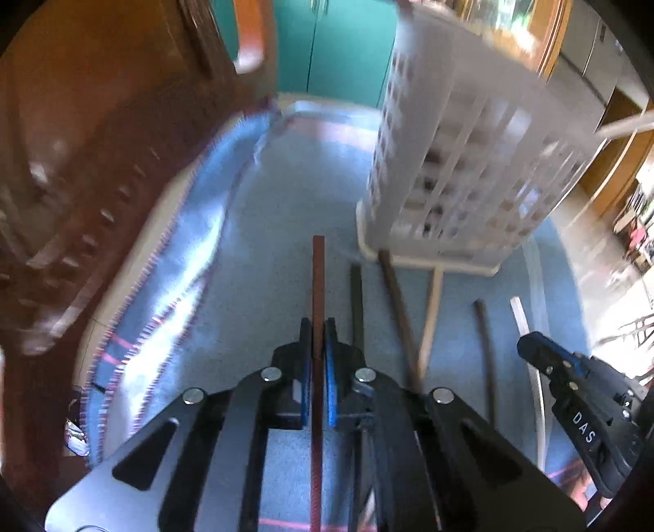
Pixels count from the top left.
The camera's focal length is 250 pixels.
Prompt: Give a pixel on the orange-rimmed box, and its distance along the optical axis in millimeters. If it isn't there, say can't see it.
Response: can't see it

